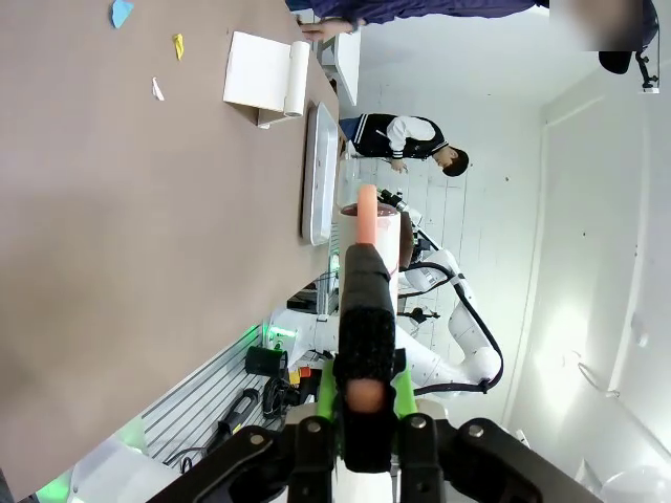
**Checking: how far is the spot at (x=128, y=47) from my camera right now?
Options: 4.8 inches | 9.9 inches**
9.9 inches

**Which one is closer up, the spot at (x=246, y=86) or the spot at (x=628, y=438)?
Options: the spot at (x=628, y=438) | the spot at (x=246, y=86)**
the spot at (x=246, y=86)

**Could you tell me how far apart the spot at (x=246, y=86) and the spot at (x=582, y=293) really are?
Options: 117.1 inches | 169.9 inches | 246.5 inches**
117.1 inches

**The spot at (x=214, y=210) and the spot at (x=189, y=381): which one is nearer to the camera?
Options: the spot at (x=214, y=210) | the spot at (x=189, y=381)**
the spot at (x=214, y=210)

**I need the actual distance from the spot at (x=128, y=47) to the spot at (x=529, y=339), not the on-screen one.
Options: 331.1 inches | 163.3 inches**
163.3 inches

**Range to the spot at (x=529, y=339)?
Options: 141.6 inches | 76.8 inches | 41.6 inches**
141.6 inches

